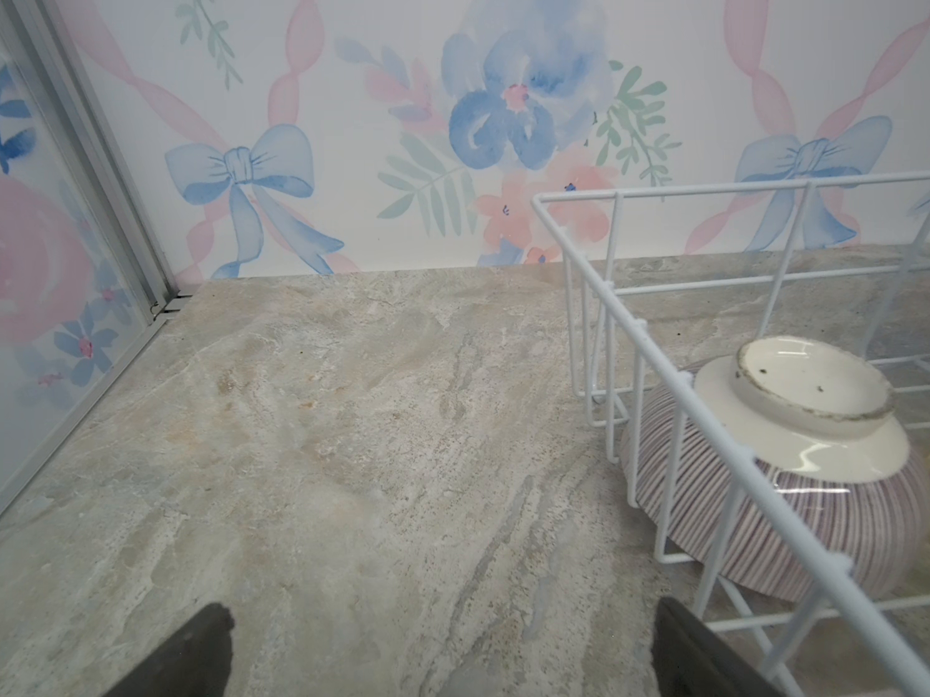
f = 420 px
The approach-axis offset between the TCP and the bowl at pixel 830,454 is 5.5 cm.
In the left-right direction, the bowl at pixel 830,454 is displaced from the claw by 13.7 cm right.
